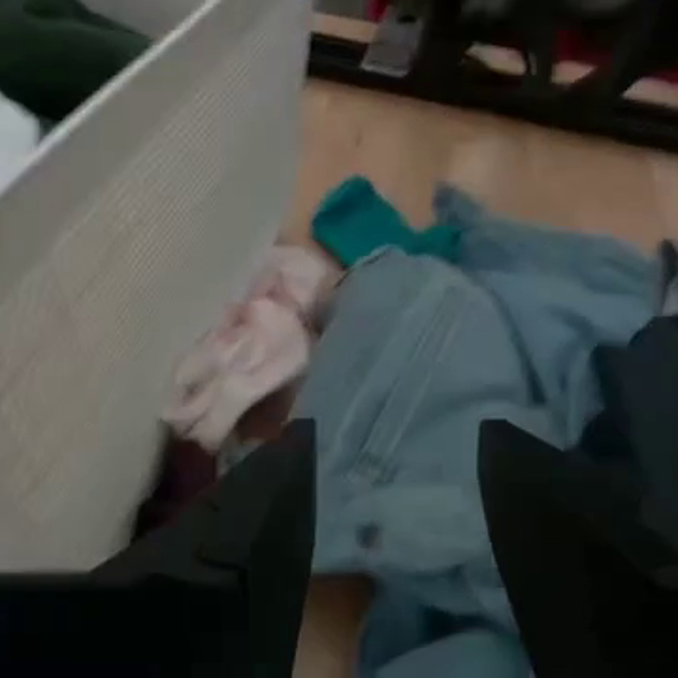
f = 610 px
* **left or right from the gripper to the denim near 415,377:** right
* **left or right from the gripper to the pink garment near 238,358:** left
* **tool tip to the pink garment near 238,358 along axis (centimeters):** 19.5
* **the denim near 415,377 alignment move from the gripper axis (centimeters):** right: 2.4 and down: 6.4
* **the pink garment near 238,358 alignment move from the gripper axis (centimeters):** left: 6.6 and down: 5.8
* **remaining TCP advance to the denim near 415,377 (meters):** 0.186
